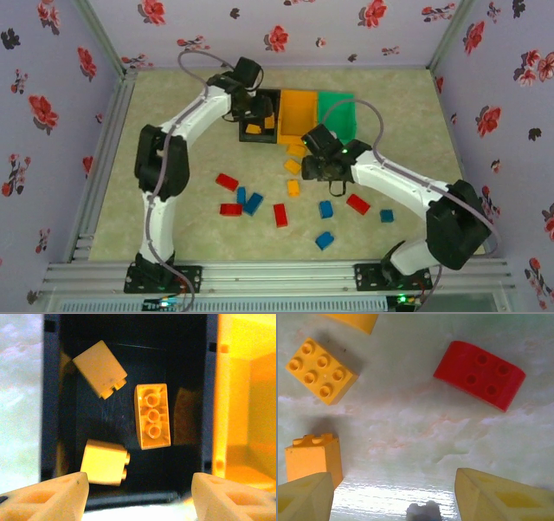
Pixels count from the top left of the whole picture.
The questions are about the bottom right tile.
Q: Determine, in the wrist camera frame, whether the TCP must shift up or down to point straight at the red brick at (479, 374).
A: up
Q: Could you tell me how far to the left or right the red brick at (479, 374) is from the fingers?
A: right: 0.063 m
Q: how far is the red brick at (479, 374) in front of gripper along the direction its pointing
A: 0.078 m
